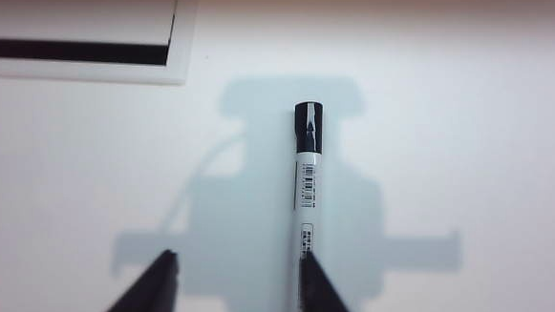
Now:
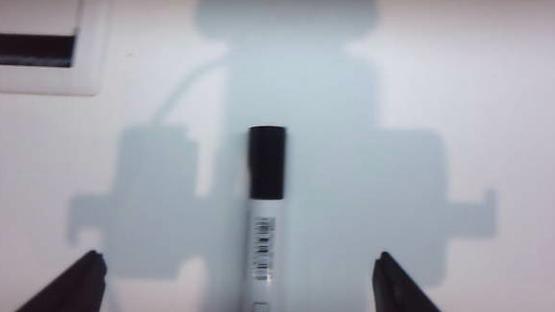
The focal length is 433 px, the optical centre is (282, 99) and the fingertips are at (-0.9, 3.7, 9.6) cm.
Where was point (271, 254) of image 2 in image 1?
[314, 189]
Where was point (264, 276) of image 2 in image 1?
[309, 204]
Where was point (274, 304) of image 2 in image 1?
[316, 229]
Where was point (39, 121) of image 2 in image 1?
[141, 102]
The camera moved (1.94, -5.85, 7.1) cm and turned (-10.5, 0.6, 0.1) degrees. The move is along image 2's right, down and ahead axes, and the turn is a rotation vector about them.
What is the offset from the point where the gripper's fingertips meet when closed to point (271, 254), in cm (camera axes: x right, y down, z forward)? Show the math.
Same point in image 1: (314, 189)
Lens distortion: small
With the camera's turn undone = (314, 189) rotated by (10.5, -0.6, -0.1) degrees = (309, 108)
Disparity in y = 108 − 254 = -146 px
Pixels from centre = 108 − 99 = 9 px
Depth = (focal length × move down − pixels from centre × move ahead) / disparity = (433 × (-5.85) − 9 × 7.1) / (-146) = (-2533.05 − 63.9) / (-146) = -2596.95 / (-146) = 17.8 cm
Right of the camera = (x − centre x) × depth / focal length = (271 − 282) × 17.8 / 433 = -0.5 cm
Down from the camera = (y − centre y) × depth / focal length = (254 − 99) × 17.8 / 433 = 6.4 cm
Offset = (right, down, depth) − fingertips = (-0.5, 6.4, 17.8) − (-0.9, 3.7, 9.6) = (0.4, 2.7, 8.2) cm
Is that point where the fingertips would close? no
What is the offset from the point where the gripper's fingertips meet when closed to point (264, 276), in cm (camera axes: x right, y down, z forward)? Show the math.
Same point in image 1: (309, 204)
Lens distortion: small
With the camera's turn undone = (309, 204) rotated by (10.5, -0.6, -0.1) degrees = (304, 123)
Disparity in y = 123 − 276 = -153 px
Pixels from centre = 123 − 99 = 24 px
Depth = (focal length × move down − pixels from centre × move ahead) / disparity = (433 × (-5.85) − 24 × 7.1) / (-153) = (-2533.05 − 170.4) / (-153) = -2703.45 / (-153) = 17.7 cm
Right of the camera = (x − centre x) × depth / focal length = (264 − 282) × 17.7 / 433 = -0.7 cm
Down from the camera = (y − centre y) × depth / focal length = (276 − 99) × 17.7 / 433 = 7.2 cm
Offset = (right, down, depth) − fingertips = (-0.7, 7.2, 17.7) − (-0.9, 3.7, 9.6) = (0.2, 3.5, 8.1) cm
Is that point where the fingertips would close? no
